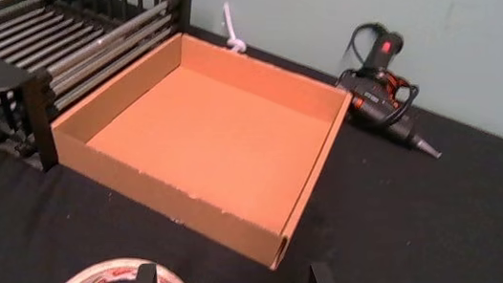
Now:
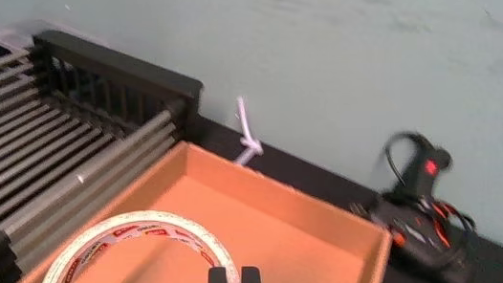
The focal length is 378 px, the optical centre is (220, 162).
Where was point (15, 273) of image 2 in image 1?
[54, 111]
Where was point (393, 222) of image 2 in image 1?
[354, 89]
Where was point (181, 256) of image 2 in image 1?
[181, 119]
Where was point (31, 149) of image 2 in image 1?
[43, 44]
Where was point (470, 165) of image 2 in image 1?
[418, 48]
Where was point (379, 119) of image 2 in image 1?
[344, 13]
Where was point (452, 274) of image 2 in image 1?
[399, 127]
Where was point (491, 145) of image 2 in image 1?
[434, 28]
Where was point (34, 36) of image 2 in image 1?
out of view
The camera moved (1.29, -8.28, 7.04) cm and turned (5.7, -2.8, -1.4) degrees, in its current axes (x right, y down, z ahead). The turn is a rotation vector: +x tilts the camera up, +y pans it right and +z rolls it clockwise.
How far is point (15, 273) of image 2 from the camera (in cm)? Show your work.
Same point in image 1: (54, 111)
Lens distortion: small
With the camera's turn undone = (54, 111) rotated by (-5.7, 2.8, 1.4) degrees = (78, 146)
Shift in y = 146 - 273 = -127 px
Pixels from centre = 146 - 162 = -16 px
Depth = (focal length * move down - pixels from centre * move ahead) / shift = (378 * (-8.28) - (-16) * 7.04) / (-127) = (-3129.84 - (-112.64)) / (-127) = -3017.2 / (-127) = 23.8 cm
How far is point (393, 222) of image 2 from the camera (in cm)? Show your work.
Same point in image 1: (354, 89)
Lens distortion: small
With the camera's turn undone = (354, 89) rotated by (-5.7, 2.8, 1.4) degrees = (374, 130)
Shift in y = 130 - 222 = -92 px
Pixels from centre = 130 - 162 = -32 px
Depth = (focal length * move down - pixels from centre * move ahead) / shift = (378 * (-8.28) - (-32) * 7.04) / (-92) = (-3129.84 - (-225.28)) / (-92) = -2904.56 / (-92) = 31.6 cm
